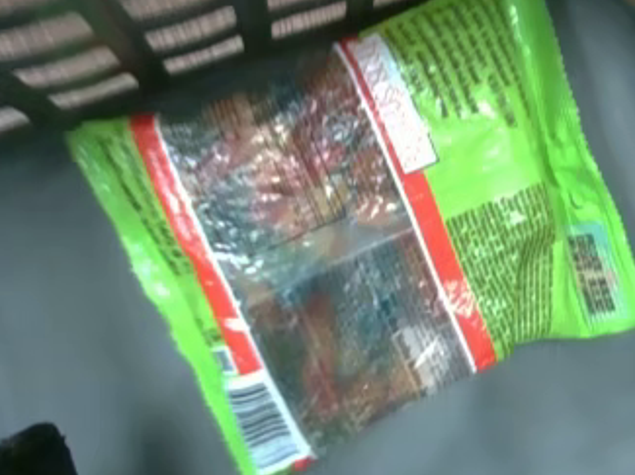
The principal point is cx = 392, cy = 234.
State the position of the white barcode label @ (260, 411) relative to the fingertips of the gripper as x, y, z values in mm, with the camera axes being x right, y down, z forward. -44, 27, 123
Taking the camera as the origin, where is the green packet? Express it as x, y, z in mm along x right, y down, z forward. -9, -6, 219
